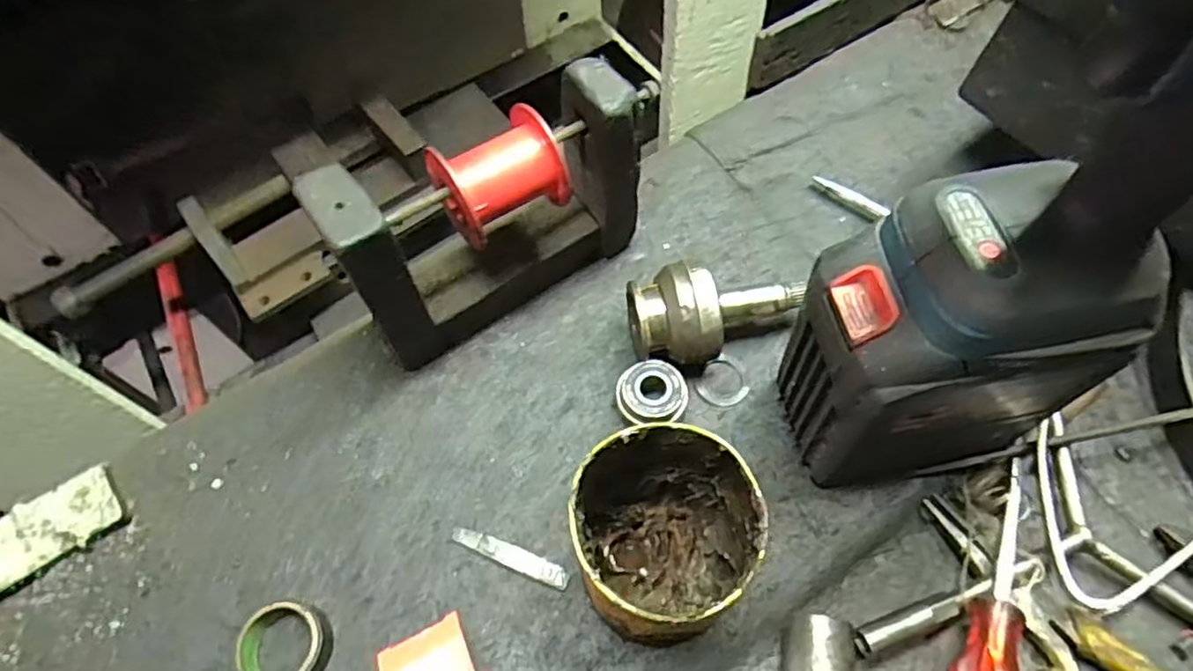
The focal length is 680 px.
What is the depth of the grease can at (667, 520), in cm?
30.5
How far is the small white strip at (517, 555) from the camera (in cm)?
35.9
